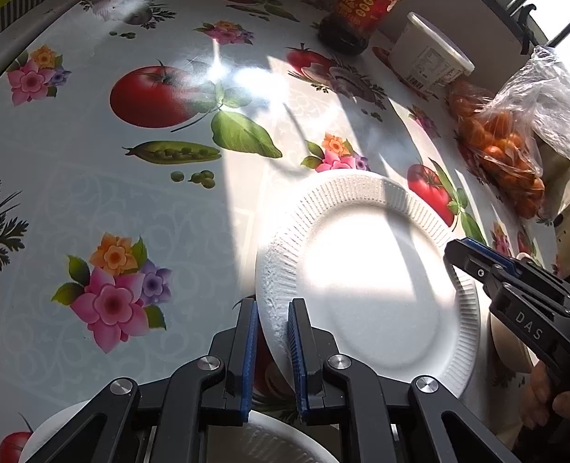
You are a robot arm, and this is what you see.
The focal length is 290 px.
Calculate the distance from the flowered tablecloth at (96,147) to the white paper plate at (369,286). I need it in centimeters. Digits only. 18.5
Calculate the distance from the surface at (455,225) to the surface at (235,402). I need it in centimeters. Digits only. 25.6
Calculate the distance from the surface at (256,436) to the surface at (364,299). I need it in centimeters. Digits only. 9.7
Calculate the distance from the surface at (140,403) to the surface at (392,119). I need it in centimeters. Digits only. 30.4
What's the depth to the white paper plate at (369,286), in centimeters? Digits only. 16.4
